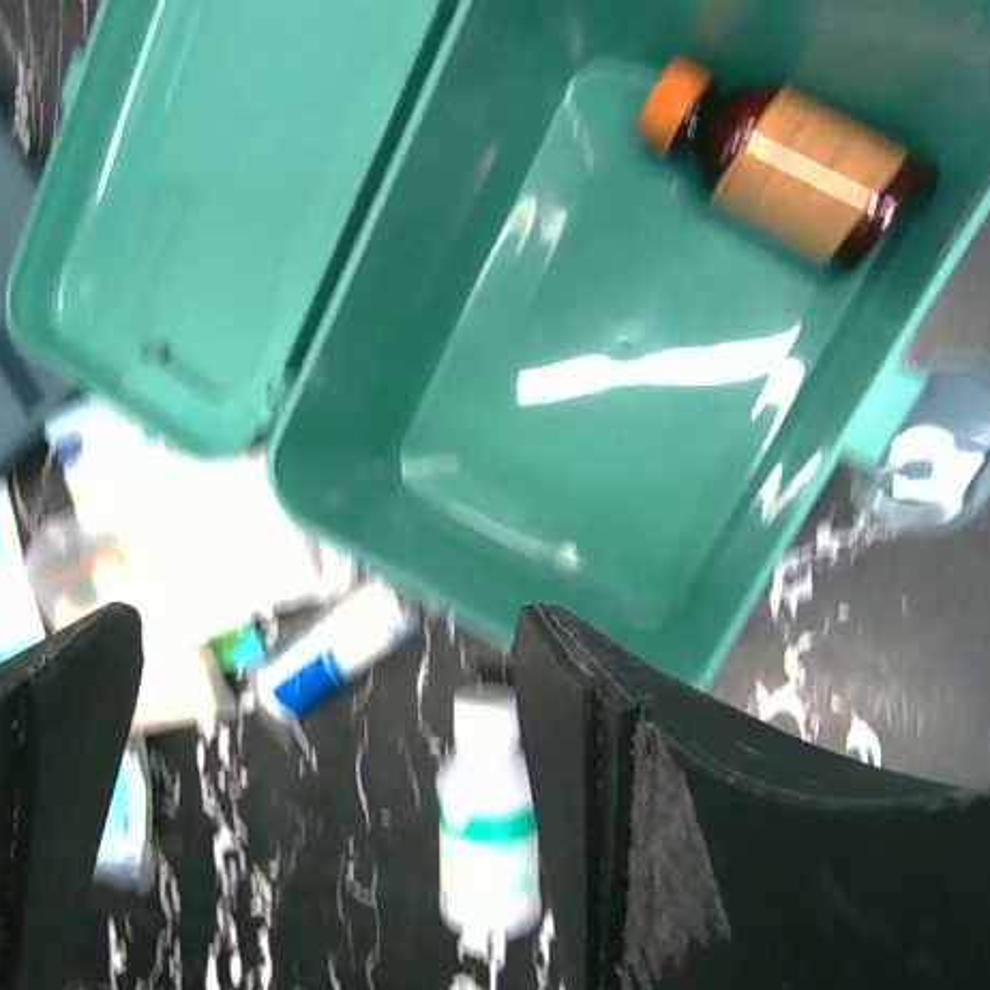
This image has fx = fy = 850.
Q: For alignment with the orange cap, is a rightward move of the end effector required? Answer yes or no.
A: yes
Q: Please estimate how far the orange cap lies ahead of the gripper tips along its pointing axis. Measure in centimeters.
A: 23.6cm
